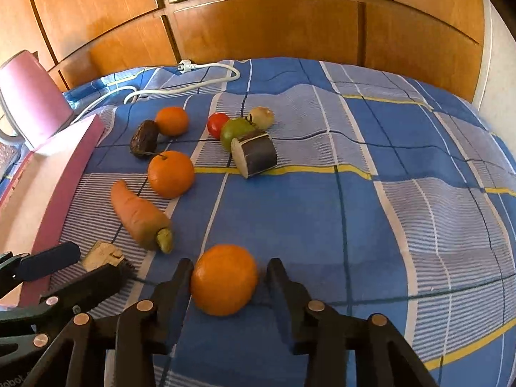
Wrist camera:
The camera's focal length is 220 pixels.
Pulled directly away from the camera, would the carrot lead the way ahead of the red tomato at x=217, y=119? -> no
Using a depth slice that isolates whichever of the red tomato at x=217, y=119 and the orange at x=225, y=274 is nearer, would the slice exclude the orange at x=225, y=274? -> no
Suppose the robot picks up the carrot, then the orange at x=225, y=274. Which way does its hand move between the picks, right or left? -> right
In normalised coordinates running from -1 at the left edge to +1 at the right edge, is the carrot's horizontal coordinate positive or negative? -> negative
